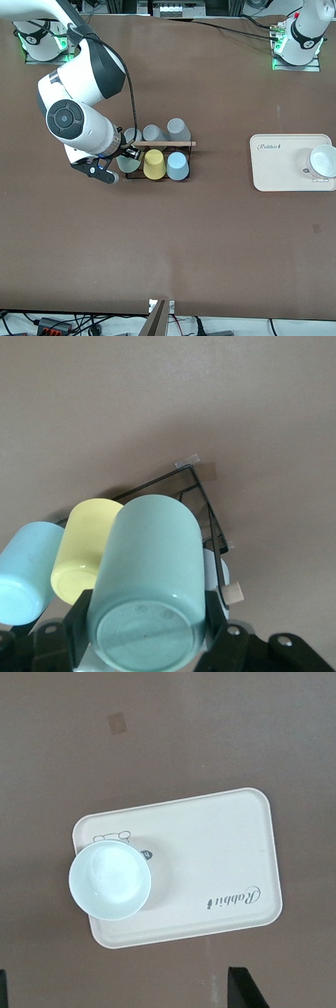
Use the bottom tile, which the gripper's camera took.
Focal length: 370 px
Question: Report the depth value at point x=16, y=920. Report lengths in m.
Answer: 0.597

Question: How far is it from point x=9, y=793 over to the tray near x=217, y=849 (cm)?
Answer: 33.5

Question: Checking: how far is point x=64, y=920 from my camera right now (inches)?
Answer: 23.6

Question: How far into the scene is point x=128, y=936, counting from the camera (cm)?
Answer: 60.6

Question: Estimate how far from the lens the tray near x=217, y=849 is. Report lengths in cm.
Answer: 58.9

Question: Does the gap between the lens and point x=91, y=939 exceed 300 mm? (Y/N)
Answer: Y

